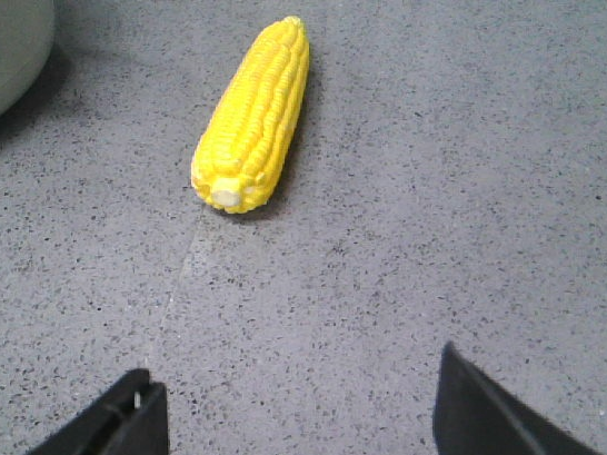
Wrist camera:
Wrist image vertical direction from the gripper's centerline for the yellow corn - Up.
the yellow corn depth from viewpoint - 0.297 m.
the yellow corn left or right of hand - Left.
